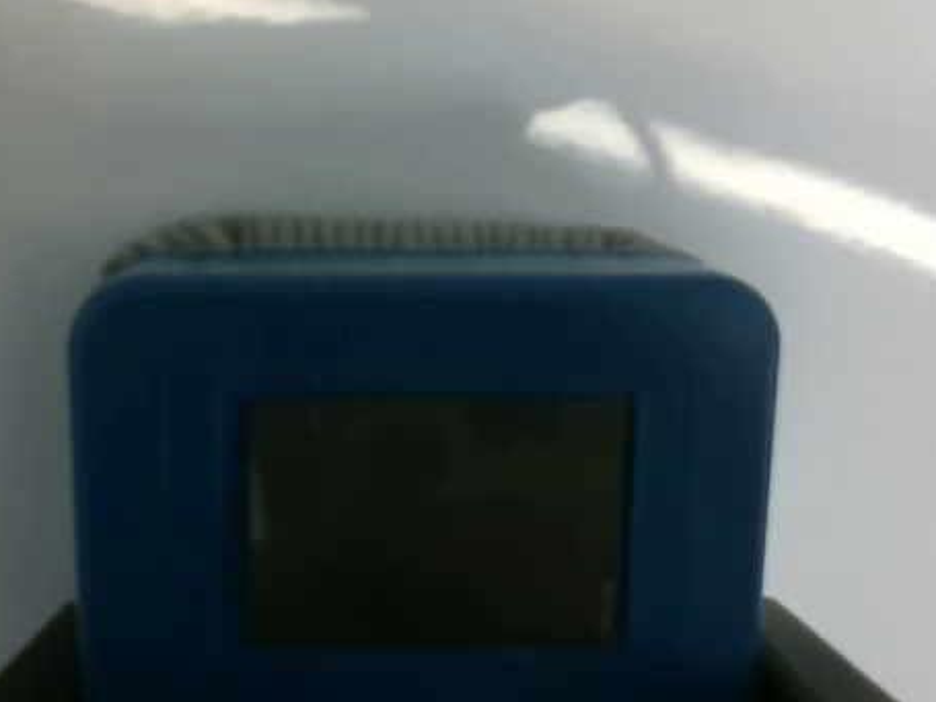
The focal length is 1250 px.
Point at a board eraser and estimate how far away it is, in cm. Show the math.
Pixel: (422, 573)
Endpoints: (81, 558), (762, 558)
Apparent size = 762 − 81 = 681 px
Actual size ≈ 5.4 cm
Distance from the camera = focal length × actual size / apparent size = 1250 × 5.4 / 681 = 9.9 cm
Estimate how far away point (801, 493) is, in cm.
14.9
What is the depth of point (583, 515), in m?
0.099
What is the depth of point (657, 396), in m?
0.098
